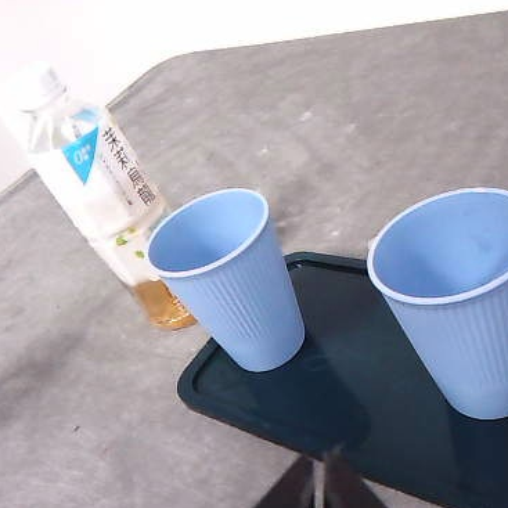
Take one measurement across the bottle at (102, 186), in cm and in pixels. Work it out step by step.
True span: about 20.9 cm
Endpoints: (25, 70), (193, 323)
Apparent span = sqrt((193 - 25)^2 + (323 - 70)^2) = 304 px
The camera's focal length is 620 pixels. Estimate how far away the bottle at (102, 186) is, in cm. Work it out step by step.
Depth = focal length * true span / apparent span = 620 * 20.9 / 304 = 42.6 cm
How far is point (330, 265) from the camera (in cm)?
48.7
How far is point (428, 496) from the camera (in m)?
0.33
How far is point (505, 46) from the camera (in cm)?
63.9
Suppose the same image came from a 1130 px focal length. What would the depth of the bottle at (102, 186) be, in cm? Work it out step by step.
Depth = focal length * true span / apparent span = 1130 * 20.9 / 304 = 77.7 cm
